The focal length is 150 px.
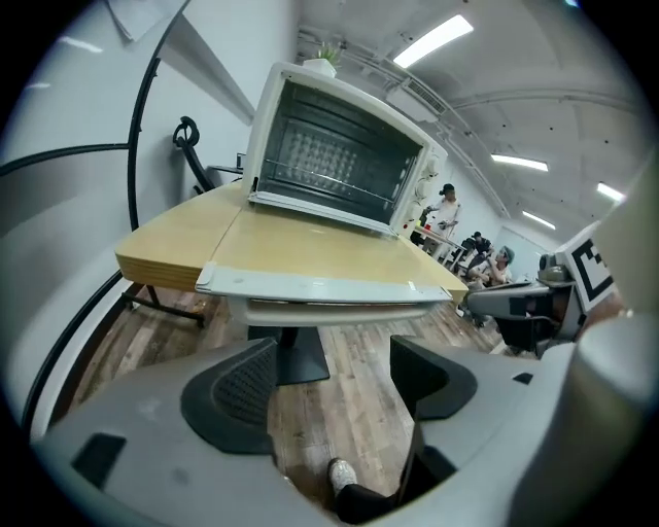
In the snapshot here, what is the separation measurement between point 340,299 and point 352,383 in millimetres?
797

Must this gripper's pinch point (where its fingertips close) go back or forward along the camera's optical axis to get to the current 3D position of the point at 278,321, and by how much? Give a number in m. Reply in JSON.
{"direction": "forward", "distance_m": 0.031}

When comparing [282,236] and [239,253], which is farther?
[282,236]

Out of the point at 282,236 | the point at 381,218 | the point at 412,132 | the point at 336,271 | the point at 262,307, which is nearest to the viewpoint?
the point at 262,307

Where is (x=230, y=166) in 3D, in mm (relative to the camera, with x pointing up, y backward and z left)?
(1172, -1499, 1235)

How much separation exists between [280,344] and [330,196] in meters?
0.723

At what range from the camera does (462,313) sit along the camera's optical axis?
1666 mm

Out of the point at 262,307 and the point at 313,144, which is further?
the point at 313,144

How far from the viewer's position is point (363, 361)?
80.5cm

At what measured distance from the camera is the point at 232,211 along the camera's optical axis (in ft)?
0.778

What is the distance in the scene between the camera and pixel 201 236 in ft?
0.487

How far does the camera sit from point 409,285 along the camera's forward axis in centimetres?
20.1

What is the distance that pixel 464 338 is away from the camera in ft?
4.283

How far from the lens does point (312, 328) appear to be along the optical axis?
2.852 feet

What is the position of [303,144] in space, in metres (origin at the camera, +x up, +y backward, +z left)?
(0.354, -0.394, 0.088)

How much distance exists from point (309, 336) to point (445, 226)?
7.828 feet

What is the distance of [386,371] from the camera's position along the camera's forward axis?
0.785 m

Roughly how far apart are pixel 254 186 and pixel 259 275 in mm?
212

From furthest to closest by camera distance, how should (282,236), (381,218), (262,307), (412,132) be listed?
(381,218)
(412,132)
(282,236)
(262,307)

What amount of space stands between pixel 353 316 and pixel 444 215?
2539 millimetres

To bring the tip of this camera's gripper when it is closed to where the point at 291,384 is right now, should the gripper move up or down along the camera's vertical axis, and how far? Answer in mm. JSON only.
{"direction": "down", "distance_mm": 486}

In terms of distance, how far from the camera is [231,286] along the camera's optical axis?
0.105m

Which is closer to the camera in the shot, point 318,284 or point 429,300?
point 318,284

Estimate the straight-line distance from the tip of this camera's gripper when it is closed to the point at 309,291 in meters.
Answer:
0.044

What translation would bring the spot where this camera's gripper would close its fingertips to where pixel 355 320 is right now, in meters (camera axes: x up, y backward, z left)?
(-0.015, -0.066, -0.019)

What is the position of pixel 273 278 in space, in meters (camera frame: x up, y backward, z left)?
(-0.013, -0.127, 0.050)
